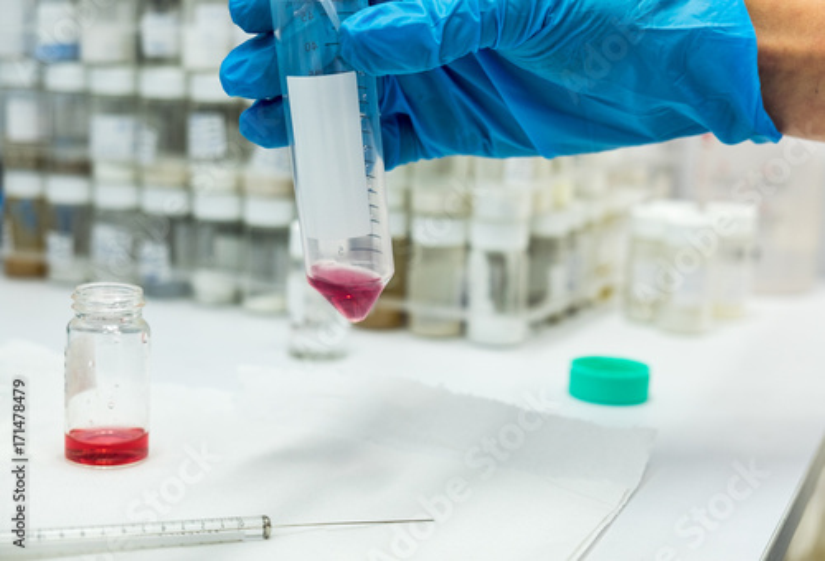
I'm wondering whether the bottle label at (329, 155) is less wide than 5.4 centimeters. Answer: yes
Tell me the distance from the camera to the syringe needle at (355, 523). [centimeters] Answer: roughly 48.1 centimeters
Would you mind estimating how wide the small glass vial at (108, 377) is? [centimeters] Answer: roughly 2.7 centimeters
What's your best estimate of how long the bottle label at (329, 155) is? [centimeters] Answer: roughly 5.1 centimeters
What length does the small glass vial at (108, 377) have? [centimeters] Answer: roughly 6.2 centimeters
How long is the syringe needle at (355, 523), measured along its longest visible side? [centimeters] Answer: roughly 5.0 centimeters
